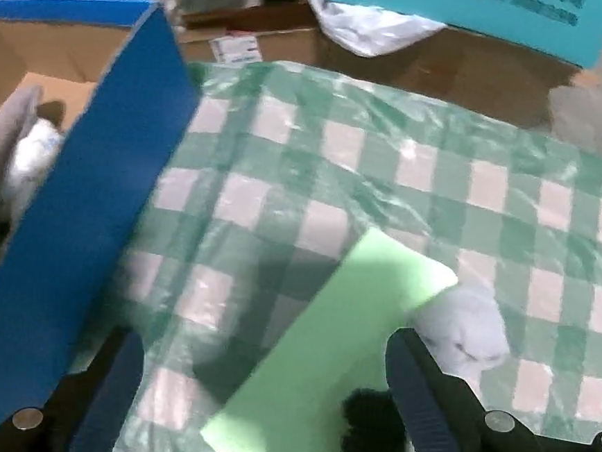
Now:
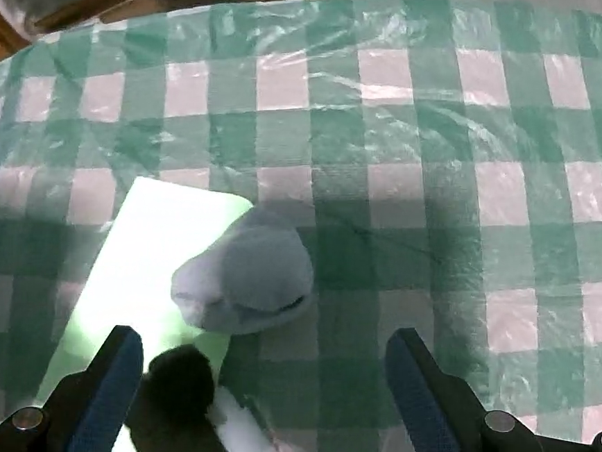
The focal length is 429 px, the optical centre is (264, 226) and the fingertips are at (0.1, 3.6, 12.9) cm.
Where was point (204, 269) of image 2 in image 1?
[443, 318]
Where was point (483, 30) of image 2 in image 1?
out of view
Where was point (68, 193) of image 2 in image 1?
[301, 219]
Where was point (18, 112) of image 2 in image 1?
[254, 125]
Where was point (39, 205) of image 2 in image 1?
[272, 221]
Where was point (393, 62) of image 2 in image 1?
[561, 196]
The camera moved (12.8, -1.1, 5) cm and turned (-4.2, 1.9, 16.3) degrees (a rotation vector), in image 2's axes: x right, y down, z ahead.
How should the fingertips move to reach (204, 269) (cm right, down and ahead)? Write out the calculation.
In image 1: (443, 318)
Lens distortion: too large to triangulate
Depth by eye: about 17.8 cm
Right of the camera = (x - centre x) * depth / focal length = (204 - 264) * 17.8 / 429 = -2.5 cm
Down from the camera = (y - centre y) * depth / focal length = (269 - 226) * 17.8 / 429 = 1.8 cm
Offset = (right, down, depth) - fingertips = (-2.5, 1.8, 17.8) - (0.1, 3.6, 12.9) = (-2.6, -1.8, 4.9) cm
Would the fingertips close on that exact spot? no
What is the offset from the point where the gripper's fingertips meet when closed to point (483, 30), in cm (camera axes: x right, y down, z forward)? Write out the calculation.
In image 1: out of view, so can't triangulate
Depth by eye: about 21.3 cm
Right of the camera: about 13.1 cm
Down from the camera: about -11.7 cm
Offset = (right, down, depth) - fingertips = (13.1, -11.7, 21.3) - (0.1, 3.6, 12.9) = (13.0, -15.3, 8.4) cm
Would the fingertips close on that exact spot? no
